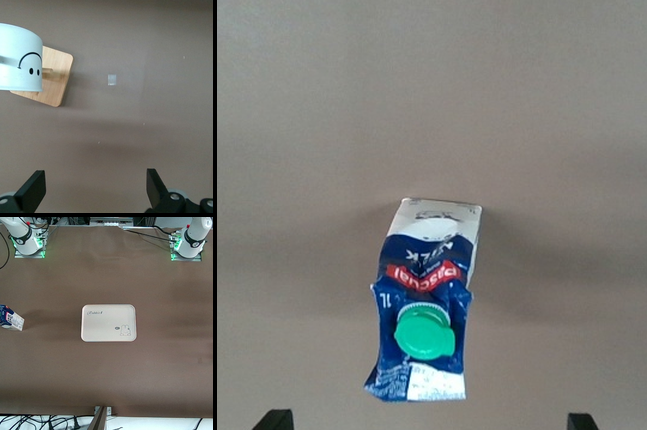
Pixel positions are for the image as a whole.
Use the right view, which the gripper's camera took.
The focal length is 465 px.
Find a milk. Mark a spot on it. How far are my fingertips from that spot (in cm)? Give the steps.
Where the fingertips would meet: at (434, 424), depth: about 16.4 cm
Milk: at (427, 315), depth: about 26.6 cm
Forward = object depth - fingertip depth = 26.6 - 16.4 = 10.2 cm
Right of the fingertips: about -1.1 cm
Down from the fingertips: about -2.5 cm
Straight-line distance = sqrt(forward^2 + right^2 + down^2) = sqrt(10.2^2 + (-1.1)^2 + (-2.5)^2) = 10.6 cm
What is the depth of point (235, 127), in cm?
41.5
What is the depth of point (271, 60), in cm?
39.2
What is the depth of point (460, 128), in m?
0.410
